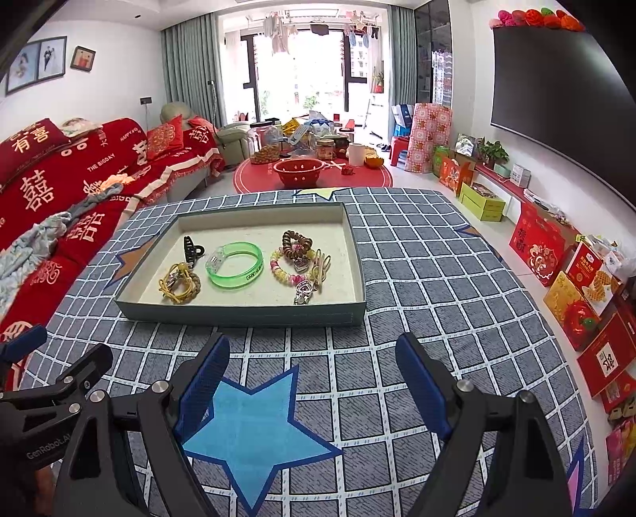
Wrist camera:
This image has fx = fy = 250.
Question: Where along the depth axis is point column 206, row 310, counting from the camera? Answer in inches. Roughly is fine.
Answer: ~9 inches

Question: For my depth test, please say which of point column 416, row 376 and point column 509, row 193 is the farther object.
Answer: Point column 509, row 193

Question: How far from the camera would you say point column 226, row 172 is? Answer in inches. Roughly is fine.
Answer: ~96 inches

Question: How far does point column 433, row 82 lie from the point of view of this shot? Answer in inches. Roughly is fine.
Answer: ~77 inches

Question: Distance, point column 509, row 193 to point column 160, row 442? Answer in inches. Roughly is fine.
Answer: ~83 inches

